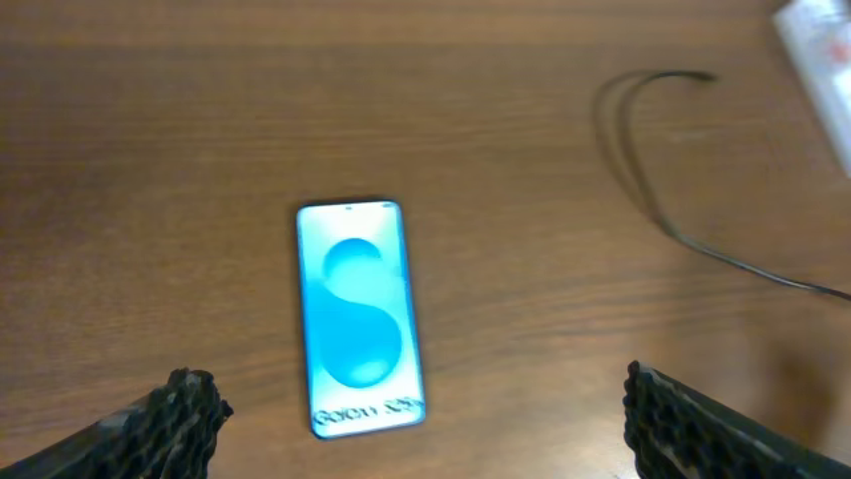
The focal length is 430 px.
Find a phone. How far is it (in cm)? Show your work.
Location: (362, 347)
Edges: (347, 203), (369, 432)
Size in the image = √((369 − 347)² + (432 − 203)²) = 230 px
True size ≈ 15.8 cm
Depth = focal length × true size / size in the image = 430 × 15.8 / 230 = 29.5 cm
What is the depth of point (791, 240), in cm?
40.1
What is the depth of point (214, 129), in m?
0.325
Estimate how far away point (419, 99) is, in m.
0.365
